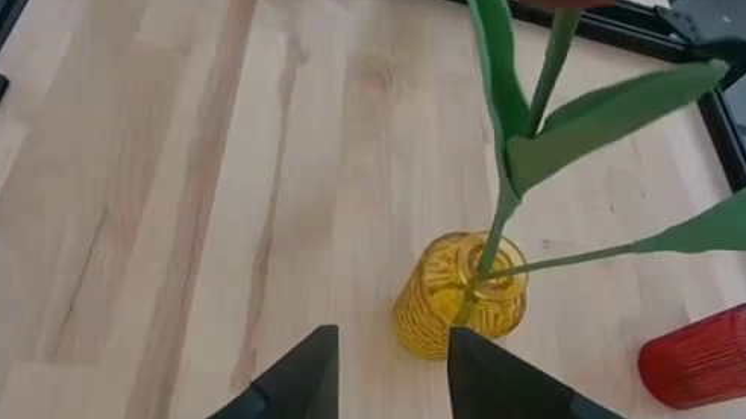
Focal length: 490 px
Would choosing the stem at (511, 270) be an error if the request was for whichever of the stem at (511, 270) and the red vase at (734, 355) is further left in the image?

no

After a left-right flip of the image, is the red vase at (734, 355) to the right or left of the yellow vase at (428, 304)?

left

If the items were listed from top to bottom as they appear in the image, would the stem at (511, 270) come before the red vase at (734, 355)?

yes

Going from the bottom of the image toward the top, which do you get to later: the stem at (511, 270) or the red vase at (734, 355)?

the stem

